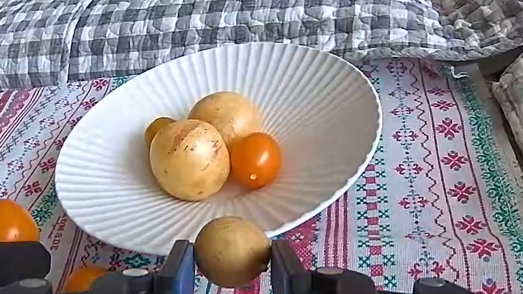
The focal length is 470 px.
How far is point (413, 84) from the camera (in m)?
0.35
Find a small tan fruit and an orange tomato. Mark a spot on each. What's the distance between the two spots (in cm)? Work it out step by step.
Small tan fruit: pixel (229, 248), depth ≈ 13.4 cm
Orange tomato: pixel (254, 154), depth ≈ 27.9 cm
Difference in the image plane ≈ 2.8 cm
Depth difference = 27.9 - 13.4 = 14.5 cm
Distance = sqrt(difference in the image plane^2 + depth difference^2) = sqrt(2.8^2 + 14.5^2) = 14.8 cm
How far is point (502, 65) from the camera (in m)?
0.32
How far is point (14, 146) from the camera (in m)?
0.40
